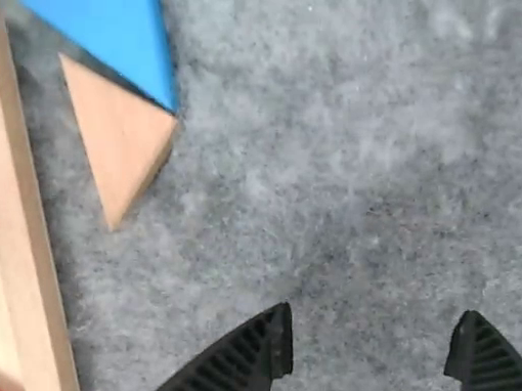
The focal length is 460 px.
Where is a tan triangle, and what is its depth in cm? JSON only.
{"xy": [115, 144], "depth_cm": 12.2}
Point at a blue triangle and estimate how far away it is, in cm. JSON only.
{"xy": [115, 36], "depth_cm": 12.0}
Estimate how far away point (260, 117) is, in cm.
13.1
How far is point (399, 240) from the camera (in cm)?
13.6
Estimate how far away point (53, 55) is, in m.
0.127
